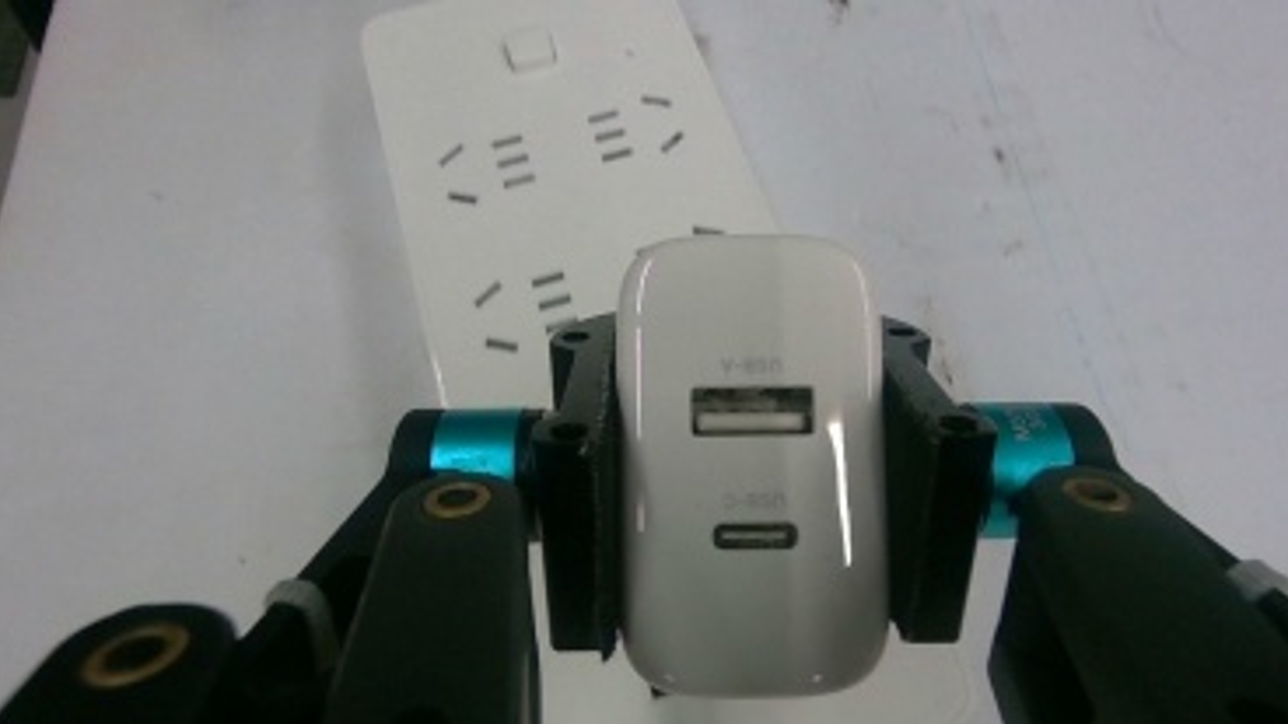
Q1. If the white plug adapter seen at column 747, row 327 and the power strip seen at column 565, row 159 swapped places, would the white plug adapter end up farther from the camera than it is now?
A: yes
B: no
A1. A: yes

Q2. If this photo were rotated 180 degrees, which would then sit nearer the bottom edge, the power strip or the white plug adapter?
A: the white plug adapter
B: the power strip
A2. B: the power strip

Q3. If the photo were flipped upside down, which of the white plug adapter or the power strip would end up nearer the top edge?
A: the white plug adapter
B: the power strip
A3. A: the white plug adapter

